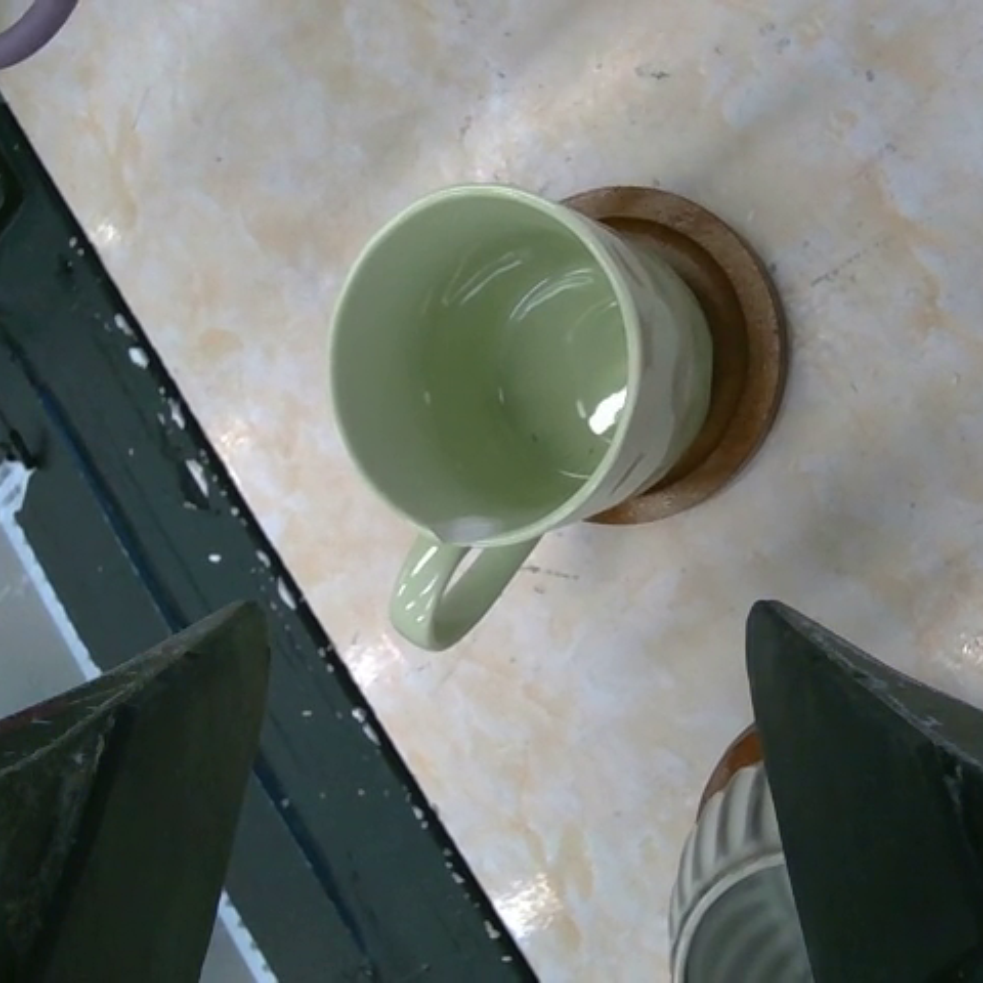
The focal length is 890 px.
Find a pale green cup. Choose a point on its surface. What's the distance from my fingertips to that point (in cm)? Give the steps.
Where the fingertips would meet: pixel (507, 620), depth ≈ 14.9 cm
Pale green cup: pixel (521, 338), depth ≈ 29.4 cm
Ahead = object depth - fingertip depth = 29.4 - 14.9 = 14.5 cm
Right of the fingertips ≈ 0.1 cm
Down from the fingertips ≈ -7.3 cm
Total distance = √(ahead² + right² + down²) = √(14.5² + 0.1² + (-7.3)²) = 16.2 cm
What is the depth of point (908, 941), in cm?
8.8
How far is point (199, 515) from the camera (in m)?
0.38
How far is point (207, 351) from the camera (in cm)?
37.3
